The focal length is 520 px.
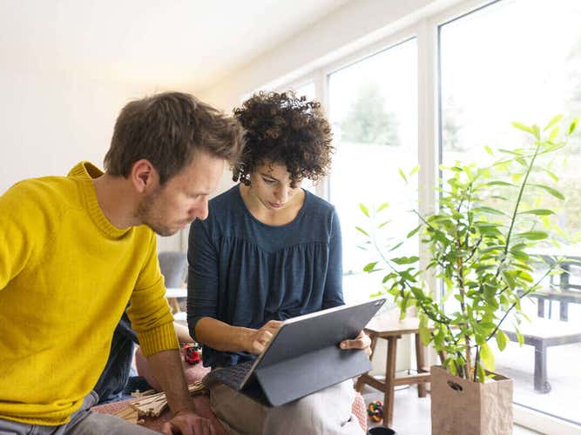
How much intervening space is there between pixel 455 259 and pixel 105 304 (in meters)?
1.24

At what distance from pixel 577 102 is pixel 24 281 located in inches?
91.0

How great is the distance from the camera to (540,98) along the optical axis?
2.50 metres

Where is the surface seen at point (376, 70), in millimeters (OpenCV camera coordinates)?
(599, -1027, 3617)

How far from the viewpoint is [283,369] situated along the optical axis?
1115 mm

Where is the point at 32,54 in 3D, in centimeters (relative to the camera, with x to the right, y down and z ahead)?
(-242, -153, 480)

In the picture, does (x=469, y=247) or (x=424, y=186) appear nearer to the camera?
(x=469, y=247)

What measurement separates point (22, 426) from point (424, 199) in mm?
2475

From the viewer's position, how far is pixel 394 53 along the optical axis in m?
3.45

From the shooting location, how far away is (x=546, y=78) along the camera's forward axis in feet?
8.10

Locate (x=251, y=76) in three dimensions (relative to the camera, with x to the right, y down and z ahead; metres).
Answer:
(-0.37, -1.35, 4.93)

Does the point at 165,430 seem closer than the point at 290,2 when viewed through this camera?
Yes

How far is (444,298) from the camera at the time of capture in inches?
74.1

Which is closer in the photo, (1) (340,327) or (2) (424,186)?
(1) (340,327)

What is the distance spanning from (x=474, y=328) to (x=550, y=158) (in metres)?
1.03

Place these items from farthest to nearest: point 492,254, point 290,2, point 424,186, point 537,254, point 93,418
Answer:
point 290,2
point 424,186
point 537,254
point 492,254
point 93,418

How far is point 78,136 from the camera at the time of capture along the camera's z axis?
18.8 feet

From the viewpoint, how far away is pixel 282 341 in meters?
1.02

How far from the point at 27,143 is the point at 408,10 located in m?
4.27

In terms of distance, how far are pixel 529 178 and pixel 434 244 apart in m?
0.83

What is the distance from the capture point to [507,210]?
8.44 feet

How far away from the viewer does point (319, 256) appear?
1.57m

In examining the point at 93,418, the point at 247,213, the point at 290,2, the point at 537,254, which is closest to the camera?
the point at 93,418
